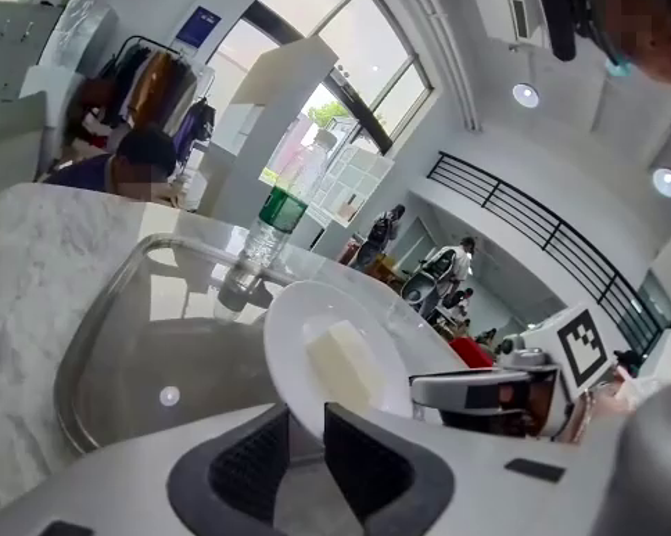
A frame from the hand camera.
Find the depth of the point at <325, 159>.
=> 31.7 centimetres
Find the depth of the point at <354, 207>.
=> 310.8 centimetres
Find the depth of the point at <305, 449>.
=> 11.9 centimetres
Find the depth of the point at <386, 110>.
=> 371.8 centimetres
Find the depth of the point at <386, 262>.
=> 563.8 centimetres
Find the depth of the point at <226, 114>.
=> 169.8 centimetres
